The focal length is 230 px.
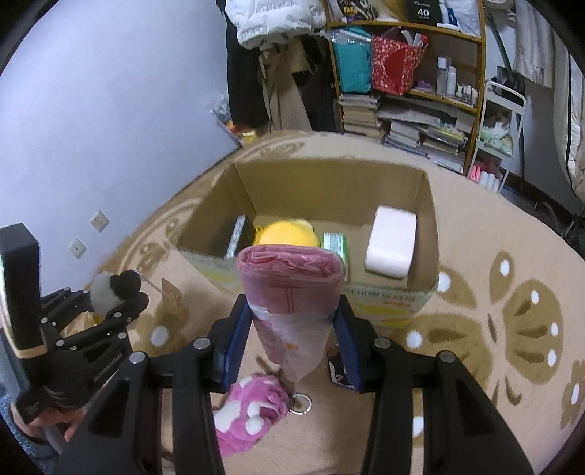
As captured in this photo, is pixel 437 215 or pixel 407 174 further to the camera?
pixel 437 215

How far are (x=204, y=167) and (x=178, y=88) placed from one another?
0.514 m

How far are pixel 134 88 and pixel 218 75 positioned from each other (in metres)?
0.472

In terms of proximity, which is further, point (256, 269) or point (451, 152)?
point (451, 152)

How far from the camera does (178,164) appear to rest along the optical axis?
3.603 ft

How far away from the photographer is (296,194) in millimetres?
301

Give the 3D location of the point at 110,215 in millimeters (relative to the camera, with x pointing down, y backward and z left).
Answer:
(-142, -903, 954)

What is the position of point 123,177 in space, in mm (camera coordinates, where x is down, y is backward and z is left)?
(-335, -881, 857)

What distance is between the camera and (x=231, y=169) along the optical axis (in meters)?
0.282

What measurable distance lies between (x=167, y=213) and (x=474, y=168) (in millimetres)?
1242

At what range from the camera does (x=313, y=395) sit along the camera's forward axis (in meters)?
0.200

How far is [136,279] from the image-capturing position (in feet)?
0.581

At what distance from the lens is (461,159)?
2.584ft

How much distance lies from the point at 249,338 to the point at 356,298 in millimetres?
148

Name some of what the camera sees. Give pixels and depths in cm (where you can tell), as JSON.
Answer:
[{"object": "yellow plush", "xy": [287, 236], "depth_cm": 27.3}, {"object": "pink plush toy", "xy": [249, 413], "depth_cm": 15.9}, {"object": "green packet", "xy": [336, 245]}, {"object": "rug", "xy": [475, 238], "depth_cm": 26.4}, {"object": "pale pink block", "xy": [391, 243], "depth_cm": 22.5}, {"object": "dark tin", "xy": [240, 236], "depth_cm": 27.7}]

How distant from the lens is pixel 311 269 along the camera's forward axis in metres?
0.099

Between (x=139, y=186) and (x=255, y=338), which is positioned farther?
(x=139, y=186)

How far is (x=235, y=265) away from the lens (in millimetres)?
190
